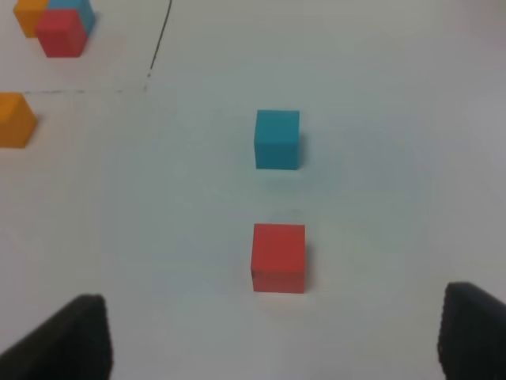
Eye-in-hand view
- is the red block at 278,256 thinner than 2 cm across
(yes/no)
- no
